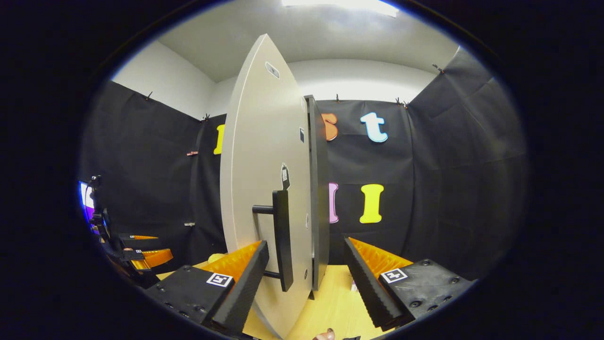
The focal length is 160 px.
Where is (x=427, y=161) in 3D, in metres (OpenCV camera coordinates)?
(0.867, -0.100, 0.788)

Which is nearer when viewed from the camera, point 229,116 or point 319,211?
point 229,116

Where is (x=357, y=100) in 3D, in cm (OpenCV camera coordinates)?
(46.2, -71.3, 109.1)

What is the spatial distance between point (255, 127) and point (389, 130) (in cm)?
113.2

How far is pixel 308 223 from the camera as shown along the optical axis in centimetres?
42.3

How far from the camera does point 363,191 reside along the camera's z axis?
979mm

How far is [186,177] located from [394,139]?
69.03 inches

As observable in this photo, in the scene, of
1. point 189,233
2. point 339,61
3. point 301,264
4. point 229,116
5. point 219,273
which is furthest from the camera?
point 339,61

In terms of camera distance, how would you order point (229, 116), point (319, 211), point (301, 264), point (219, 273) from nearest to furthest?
1. point (219, 273)
2. point (229, 116)
3. point (301, 264)
4. point (319, 211)

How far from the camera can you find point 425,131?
2.612ft

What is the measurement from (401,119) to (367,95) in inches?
16.27

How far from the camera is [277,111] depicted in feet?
0.853

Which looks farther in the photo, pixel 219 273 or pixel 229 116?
pixel 229 116

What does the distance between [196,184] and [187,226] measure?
42.8cm

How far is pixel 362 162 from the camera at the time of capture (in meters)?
1.003

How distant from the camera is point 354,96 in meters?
1.156

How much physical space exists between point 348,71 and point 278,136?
68.11 inches

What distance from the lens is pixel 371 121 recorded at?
103.1 centimetres

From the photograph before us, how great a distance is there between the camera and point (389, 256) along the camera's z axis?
8.9cm

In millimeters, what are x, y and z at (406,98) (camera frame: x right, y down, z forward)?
(978, -803, 1009)

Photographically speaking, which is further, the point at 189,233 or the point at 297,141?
the point at 189,233

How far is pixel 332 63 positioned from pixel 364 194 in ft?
5.738

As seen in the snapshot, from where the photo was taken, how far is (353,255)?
10.9 cm
